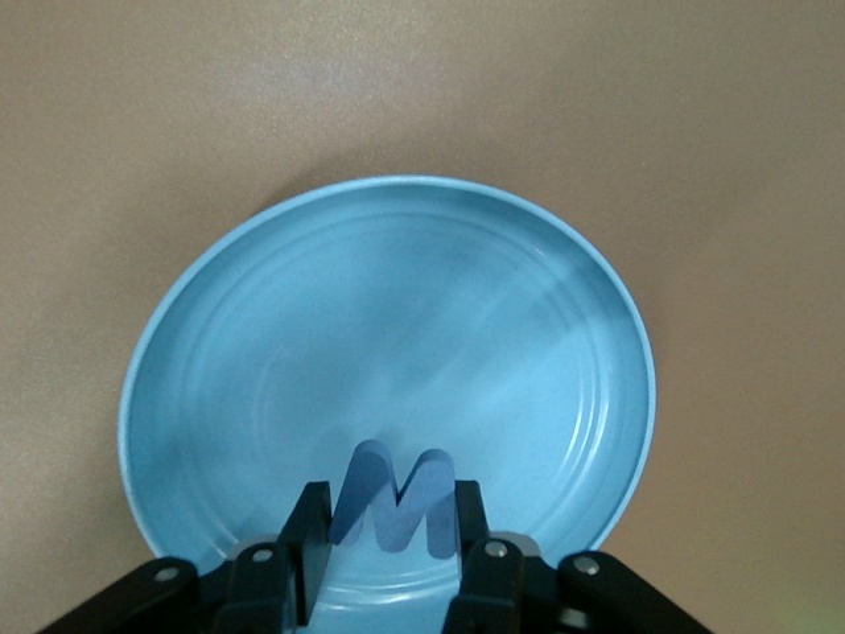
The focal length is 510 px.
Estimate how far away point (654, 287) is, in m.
0.214
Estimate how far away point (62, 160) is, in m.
0.164
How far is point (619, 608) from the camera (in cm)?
9.4
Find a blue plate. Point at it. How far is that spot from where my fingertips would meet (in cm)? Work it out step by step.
Where the fingertips would meet: pixel (391, 505), depth ≈ 16.4 cm
Blue plate: pixel (415, 313), depth ≈ 19.6 cm
Forward = object depth - fingertip depth = 19.6 - 16.4 = 3.2 cm
Right of the fingertips ≈ 0.7 cm
Down from the fingertips ≈ -6.2 cm
Straight-line distance = sqrt(forward^2 + right^2 + down^2) = sqrt(3.2^2 + 0.7^2 + (-6.2)^2) = 7.0 cm
